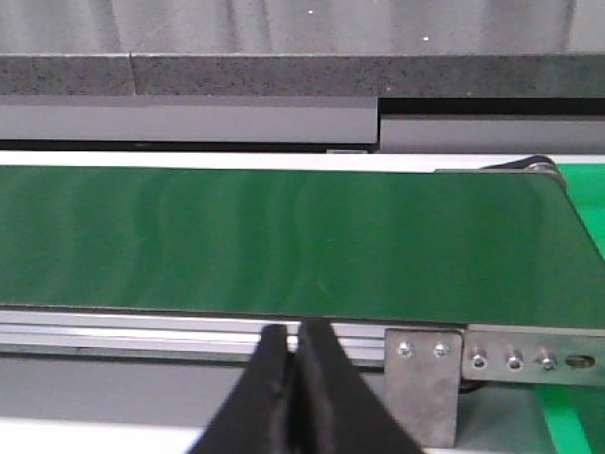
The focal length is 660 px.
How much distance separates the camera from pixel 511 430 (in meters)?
0.336

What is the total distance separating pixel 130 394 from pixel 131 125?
1.080 feet

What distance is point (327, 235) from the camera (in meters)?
0.361

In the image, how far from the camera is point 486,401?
352mm

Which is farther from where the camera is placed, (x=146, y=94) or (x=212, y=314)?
(x=146, y=94)

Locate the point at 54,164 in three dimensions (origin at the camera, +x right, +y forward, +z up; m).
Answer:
(-0.230, 0.607, 0.058)

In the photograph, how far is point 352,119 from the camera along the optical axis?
1.988ft

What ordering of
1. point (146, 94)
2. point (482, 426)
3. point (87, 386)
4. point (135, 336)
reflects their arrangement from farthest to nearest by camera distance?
point (146, 94) → point (87, 386) → point (482, 426) → point (135, 336)

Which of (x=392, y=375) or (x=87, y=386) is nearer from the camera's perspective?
(x=392, y=375)

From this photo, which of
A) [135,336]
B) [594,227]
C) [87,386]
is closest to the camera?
[135,336]

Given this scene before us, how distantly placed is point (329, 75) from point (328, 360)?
498 mm

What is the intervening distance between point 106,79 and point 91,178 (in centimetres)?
19.7

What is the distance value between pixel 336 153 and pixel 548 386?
0.350 meters

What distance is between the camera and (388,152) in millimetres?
622

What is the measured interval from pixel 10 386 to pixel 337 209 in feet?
0.681

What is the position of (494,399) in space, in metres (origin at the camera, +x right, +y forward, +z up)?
(0.100, 0.353, -0.090)

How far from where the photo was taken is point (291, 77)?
574mm

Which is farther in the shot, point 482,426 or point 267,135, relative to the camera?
point 267,135

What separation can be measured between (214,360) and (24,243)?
0.123m

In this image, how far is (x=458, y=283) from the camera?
320 millimetres

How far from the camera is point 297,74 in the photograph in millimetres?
572

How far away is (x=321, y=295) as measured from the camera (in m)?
0.315

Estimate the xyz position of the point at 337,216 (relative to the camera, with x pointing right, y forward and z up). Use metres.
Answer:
(0.020, 0.379, 0.006)
